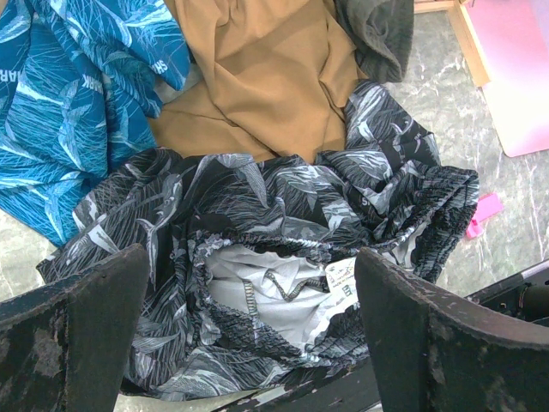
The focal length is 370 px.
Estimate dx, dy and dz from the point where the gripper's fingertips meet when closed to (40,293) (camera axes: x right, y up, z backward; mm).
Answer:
(-50, -4, 58)

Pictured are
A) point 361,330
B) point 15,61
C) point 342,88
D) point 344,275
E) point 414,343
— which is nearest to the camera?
point 414,343

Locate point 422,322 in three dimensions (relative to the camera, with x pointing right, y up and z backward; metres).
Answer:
(0.034, -0.027, -0.086)

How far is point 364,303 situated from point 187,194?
0.193 metres

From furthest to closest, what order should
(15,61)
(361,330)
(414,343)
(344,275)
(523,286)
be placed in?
(523,286) > (344,275) > (361,330) > (15,61) > (414,343)

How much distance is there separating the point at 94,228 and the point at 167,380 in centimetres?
12.1

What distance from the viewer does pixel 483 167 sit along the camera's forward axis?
1.797ft

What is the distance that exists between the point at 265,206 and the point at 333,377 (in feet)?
0.639

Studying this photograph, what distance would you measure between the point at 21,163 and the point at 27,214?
0.132ft

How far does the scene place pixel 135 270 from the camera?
13.2 centimetres

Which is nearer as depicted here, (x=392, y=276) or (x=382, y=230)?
(x=392, y=276)

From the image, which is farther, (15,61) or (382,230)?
(382,230)

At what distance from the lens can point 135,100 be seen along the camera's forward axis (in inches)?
11.38

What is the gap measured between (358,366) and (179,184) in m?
0.271

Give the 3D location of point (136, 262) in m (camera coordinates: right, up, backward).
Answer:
(-0.050, -0.020, -0.133)

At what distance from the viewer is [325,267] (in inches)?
13.38

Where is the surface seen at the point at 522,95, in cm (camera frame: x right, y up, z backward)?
(41.7, 18.5, -62.6)

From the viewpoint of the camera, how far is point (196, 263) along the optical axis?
252mm

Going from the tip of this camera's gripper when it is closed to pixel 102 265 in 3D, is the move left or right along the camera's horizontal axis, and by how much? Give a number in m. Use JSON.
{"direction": "left", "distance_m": 0.044}

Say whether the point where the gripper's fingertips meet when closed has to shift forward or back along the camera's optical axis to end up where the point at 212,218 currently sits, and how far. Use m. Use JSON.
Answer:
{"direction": "forward", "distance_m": 0.151}

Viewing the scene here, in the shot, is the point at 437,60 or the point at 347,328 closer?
the point at 347,328

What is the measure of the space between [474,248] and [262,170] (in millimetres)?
341

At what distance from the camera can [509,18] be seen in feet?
2.156

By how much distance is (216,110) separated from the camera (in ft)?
1.181

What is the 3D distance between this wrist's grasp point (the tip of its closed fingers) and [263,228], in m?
0.172

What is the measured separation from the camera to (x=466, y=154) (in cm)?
53.8

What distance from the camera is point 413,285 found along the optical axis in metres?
0.101
